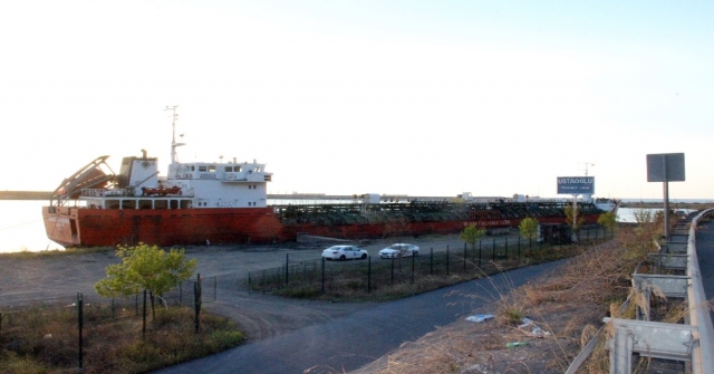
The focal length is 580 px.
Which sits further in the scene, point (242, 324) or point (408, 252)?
point (408, 252)

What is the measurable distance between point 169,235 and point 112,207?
4.69 metres

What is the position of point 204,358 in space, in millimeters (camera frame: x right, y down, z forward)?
(-3434, 3875, 13086)

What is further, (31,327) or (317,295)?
(317,295)

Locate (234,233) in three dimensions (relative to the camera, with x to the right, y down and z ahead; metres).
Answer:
(-9.24, 3.54, 43.88)

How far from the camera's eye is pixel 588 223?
6881 cm

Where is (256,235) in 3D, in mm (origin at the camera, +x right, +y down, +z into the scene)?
(-7830, 3720, 45000)

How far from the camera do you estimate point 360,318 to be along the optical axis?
55.8 ft

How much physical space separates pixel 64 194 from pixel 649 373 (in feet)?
143

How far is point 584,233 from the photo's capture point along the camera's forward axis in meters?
52.7

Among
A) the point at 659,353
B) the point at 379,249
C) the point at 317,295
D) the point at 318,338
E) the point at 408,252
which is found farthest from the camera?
the point at 379,249

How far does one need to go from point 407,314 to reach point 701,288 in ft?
37.6

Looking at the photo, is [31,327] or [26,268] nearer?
[31,327]

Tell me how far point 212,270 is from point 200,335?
46.0 ft

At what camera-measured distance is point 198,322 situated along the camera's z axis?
49.0ft

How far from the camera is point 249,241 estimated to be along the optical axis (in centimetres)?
4431

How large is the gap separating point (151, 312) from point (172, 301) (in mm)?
2259

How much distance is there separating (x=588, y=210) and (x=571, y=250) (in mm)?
41487

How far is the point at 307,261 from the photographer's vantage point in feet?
101

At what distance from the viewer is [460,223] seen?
195 feet

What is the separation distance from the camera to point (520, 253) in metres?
34.7

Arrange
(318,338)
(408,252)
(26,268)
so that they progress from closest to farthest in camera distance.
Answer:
(318,338)
(26,268)
(408,252)

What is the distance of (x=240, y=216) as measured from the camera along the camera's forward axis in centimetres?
4419
